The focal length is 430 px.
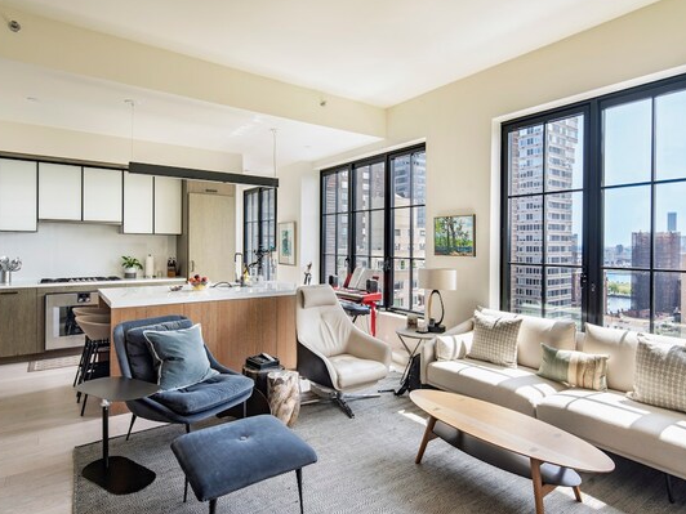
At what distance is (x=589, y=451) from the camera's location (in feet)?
7.12

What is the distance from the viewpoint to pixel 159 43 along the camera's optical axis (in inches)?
148

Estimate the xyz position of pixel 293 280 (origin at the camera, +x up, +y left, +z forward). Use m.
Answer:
(-0.39, 0.83, 7.21)

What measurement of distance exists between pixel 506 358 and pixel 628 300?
3.51 ft

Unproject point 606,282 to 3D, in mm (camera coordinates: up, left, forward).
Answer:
(-215, -2207, 3520)

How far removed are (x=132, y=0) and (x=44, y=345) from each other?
4251 mm

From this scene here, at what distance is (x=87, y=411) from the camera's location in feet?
12.1

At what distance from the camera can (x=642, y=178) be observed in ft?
10.8

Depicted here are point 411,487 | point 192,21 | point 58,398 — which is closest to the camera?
point 411,487

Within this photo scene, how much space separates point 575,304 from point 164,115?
448 cm

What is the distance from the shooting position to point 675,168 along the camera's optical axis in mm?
3122

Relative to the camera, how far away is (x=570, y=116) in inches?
149

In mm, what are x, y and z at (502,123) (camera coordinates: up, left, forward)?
(1358, -1616, 4284)

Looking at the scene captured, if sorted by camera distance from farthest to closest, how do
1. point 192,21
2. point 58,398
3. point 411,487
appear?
point 58,398 → point 192,21 → point 411,487

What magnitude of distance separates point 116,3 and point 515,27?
305 centimetres

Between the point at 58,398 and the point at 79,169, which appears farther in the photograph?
the point at 79,169

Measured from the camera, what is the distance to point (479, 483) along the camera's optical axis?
101 inches

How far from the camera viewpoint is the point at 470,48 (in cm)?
381

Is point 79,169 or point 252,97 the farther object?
point 79,169

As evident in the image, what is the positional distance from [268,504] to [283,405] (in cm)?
100

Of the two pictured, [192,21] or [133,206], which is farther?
[133,206]

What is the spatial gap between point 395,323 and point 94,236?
444 centimetres

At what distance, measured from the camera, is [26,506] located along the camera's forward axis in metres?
2.37
